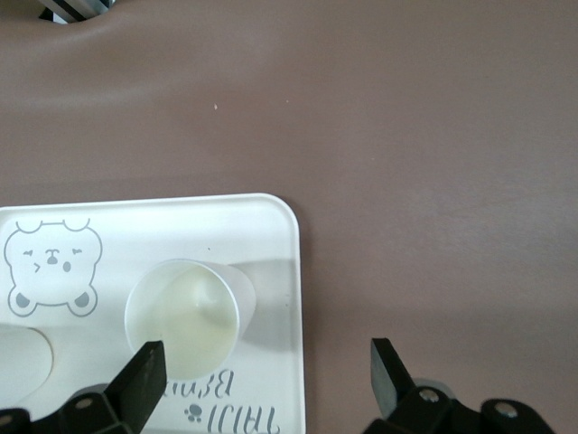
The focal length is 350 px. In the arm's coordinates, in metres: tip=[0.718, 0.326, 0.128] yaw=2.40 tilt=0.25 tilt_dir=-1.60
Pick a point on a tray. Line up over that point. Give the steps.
Tray: pixel (103, 244)
Where the gripper would land: (302, 302)
Error right in the picture ≈ -0.183 m
Error up in the picture ≈ 0.050 m
Picture right, in the arm's axes = (cos(yaw), sin(yaw)) = (cos(2.40), sin(2.40)) = (-0.737, 0.675)
Picture up, in the arm's axes = (-sin(yaw), cos(yaw)) = (-0.675, -0.737)
Move = error right × picture right + error up × picture up = -0.183 × (-0.737, 0.675) + 0.050 × (-0.675, -0.737) = (0.101, -0.160) m
Goal = tip + move = (0.718, 0.326) + (0.101, -0.160) = (0.819, 0.166) m
Distance to move = √(0.101² + (-0.160)²) = 0.189 m
Lined up to begin with (within 0.02 m)? 0.189 ≥ 0.02, so no
